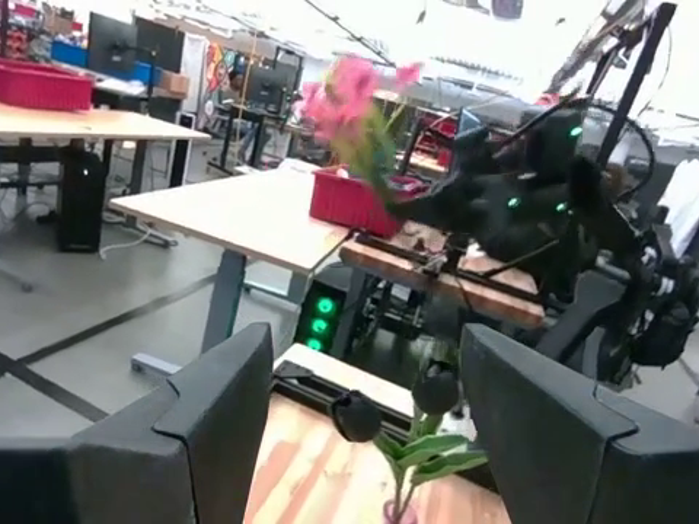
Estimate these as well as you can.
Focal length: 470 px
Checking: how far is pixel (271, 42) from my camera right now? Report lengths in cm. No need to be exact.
501
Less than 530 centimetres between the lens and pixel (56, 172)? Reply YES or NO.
YES
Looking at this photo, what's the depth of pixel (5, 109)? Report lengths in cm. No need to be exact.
256
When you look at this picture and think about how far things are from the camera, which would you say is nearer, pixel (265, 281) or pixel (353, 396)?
pixel (353, 396)
